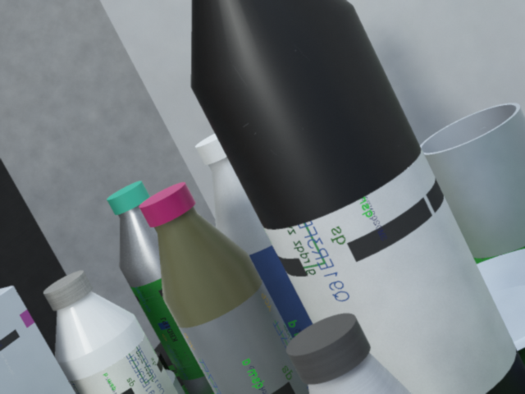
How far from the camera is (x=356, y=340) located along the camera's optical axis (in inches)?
15.77

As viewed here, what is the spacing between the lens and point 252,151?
49.4 cm

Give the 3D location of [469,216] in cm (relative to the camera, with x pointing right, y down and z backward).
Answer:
(15.4, 1.4, -79.0)

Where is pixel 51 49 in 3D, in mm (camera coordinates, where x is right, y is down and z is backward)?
(-761, -531, -3833)

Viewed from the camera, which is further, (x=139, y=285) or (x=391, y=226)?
(x=139, y=285)

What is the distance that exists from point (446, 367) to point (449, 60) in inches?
23.21

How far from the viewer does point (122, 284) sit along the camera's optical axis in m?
3.974

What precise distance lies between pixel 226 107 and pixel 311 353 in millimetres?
142

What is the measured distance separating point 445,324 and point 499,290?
0.739ft

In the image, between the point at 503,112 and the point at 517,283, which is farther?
the point at 503,112

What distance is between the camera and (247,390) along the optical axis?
1.993 feet

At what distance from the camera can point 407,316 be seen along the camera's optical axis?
0.501 meters

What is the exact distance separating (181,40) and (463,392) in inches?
27.42

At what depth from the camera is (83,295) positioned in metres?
0.699

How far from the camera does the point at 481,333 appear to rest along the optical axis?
1.691ft

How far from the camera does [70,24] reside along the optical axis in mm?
3842

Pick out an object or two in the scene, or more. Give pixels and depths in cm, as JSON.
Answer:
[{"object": "bottle", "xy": [219, 301], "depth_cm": 59.6}]

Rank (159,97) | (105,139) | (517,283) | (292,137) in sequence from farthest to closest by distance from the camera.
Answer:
1. (105,139)
2. (159,97)
3. (517,283)
4. (292,137)
